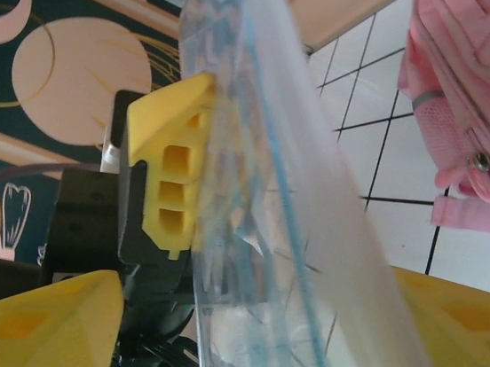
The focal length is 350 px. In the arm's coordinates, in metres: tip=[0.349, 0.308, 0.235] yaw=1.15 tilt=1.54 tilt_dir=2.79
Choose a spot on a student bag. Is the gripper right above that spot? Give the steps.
Student bag: pixel (471, 57)
Going straight down, the gripper lands: right of the image
Gap right in the image ≈ 0.086 m (measured in the arm's xy plane; from this camera angle, the point appears left of the landing spot)
Gap up in the image ≈ 0.168 m
Image right, in the arm's axes = (cos(yaw), sin(yaw)) = (cos(1.15), sin(1.15)) = (0.408, 0.913)
Image up, in the arm's axes = (-sin(yaw), cos(yaw)) = (-0.913, 0.408)
Move = gap right · image right + gap up · image up = 0.086 · (0.408, 0.913) + 0.168 · (-0.913, 0.408) = (-0.118, 0.147) m
Goal = tip + move = (0.349, 0.308) + (-0.118, 0.147) = (0.231, 0.455) m
Distance to move = √((-0.118)² + 0.147²) = 0.189 m
Lined up (within 0.02 m)? 0.189 ≥ 0.02, so no
